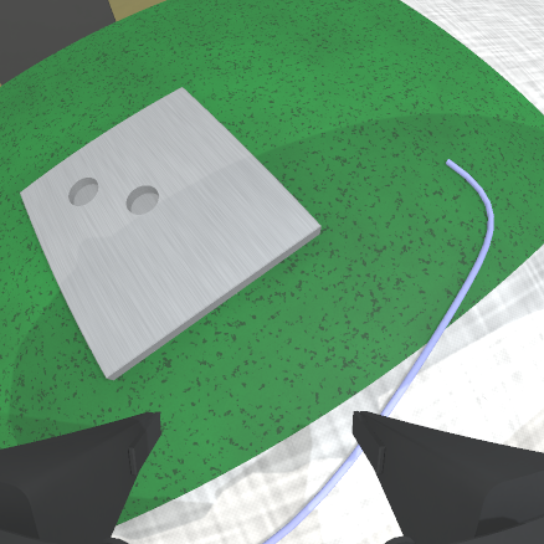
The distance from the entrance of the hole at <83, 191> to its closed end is 0.6 cm.
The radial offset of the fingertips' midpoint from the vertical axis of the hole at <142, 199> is 11.6 cm.
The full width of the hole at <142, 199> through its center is 1.7 cm.
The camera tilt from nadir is 22 deg.
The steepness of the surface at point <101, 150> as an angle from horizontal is 0 deg.
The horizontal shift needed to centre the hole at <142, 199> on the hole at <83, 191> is 3.6 cm.
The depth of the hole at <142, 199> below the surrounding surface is 0.7 cm.
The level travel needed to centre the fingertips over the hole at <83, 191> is 14.2 cm.
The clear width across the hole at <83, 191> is 1.8 cm.
